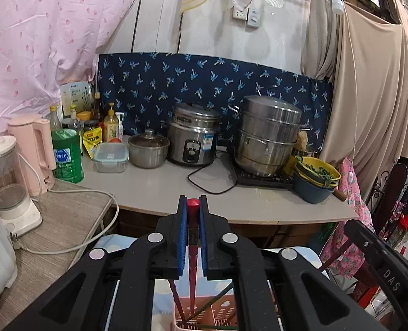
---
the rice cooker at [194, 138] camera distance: 807 mm
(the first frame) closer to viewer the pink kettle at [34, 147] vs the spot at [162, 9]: the pink kettle at [34, 147]
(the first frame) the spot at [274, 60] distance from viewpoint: 1012 mm
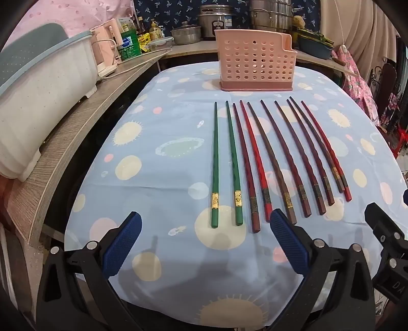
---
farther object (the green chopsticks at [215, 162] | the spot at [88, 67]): the spot at [88, 67]
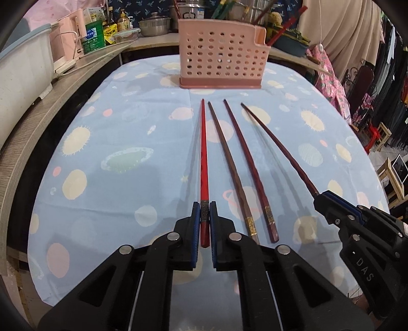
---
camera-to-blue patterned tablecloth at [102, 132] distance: 212 mm
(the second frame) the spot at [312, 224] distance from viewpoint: 138 mm
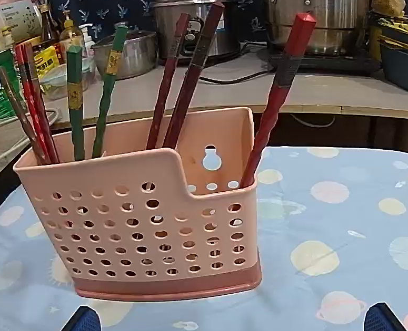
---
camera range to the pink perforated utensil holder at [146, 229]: 238 mm
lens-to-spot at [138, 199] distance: 225 mm
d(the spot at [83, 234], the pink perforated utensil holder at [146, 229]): 57 mm
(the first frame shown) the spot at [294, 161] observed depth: 866 mm
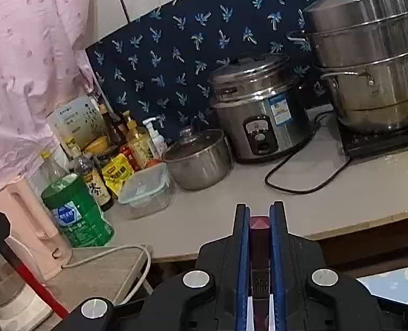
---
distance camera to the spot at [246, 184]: 823 mm
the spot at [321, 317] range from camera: 67 mm
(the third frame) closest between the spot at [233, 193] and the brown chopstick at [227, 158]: the spot at [233, 193]
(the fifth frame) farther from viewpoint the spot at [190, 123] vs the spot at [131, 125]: the spot at [190, 123]
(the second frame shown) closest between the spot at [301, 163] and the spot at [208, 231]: the spot at [208, 231]
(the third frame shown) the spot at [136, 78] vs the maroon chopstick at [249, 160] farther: the spot at [136, 78]
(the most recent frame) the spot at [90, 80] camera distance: 1223 mm
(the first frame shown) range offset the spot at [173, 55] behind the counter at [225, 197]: 171 mm
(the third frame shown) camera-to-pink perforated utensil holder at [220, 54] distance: 240 mm
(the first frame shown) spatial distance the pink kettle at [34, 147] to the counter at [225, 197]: 680 mm
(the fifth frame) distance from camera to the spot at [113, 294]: 577 mm
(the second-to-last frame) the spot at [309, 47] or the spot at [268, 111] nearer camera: the spot at [268, 111]
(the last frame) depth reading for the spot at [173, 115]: 1255 mm
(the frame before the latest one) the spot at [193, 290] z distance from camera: 272 mm
